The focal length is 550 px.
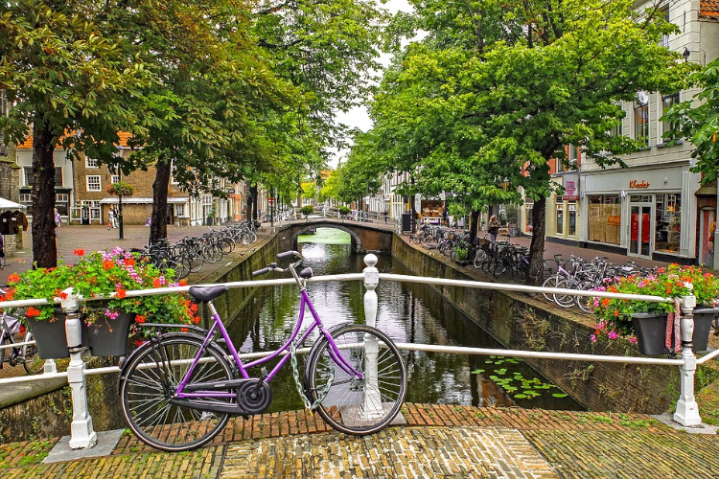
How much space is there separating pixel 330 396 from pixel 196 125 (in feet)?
22.0

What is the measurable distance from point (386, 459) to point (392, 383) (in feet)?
3.02

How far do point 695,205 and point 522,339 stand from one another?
31.2 ft

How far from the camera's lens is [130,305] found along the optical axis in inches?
142

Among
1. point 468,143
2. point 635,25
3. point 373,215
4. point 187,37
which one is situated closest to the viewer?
point 187,37

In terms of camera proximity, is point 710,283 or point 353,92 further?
point 353,92

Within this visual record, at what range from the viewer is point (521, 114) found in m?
13.1

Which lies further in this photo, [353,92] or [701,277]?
[353,92]

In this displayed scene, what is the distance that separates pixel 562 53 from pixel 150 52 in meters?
8.59

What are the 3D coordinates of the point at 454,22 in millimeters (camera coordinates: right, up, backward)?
(2636, 6001, -15242)

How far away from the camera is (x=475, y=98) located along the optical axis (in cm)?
1355

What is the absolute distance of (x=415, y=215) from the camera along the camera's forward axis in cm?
3928

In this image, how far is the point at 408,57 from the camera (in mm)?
14672

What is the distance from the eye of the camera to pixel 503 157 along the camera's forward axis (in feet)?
45.1

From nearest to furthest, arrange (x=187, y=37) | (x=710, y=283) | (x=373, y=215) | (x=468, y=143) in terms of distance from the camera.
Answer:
(x=710, y=283)
(x=187, y=37)
(x=468, y=143)
(x=373, y=215)

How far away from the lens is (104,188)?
158ft

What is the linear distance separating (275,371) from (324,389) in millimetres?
356

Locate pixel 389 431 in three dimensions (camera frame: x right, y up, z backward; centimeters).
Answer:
(21, -131, -377)

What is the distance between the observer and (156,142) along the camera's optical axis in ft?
34.8

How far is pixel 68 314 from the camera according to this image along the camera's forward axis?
3504 mm

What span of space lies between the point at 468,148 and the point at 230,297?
8.06 meters

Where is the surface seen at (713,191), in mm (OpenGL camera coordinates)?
(10779, 1473, -16781)

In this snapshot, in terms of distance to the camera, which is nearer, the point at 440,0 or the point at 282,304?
the point at 440,0
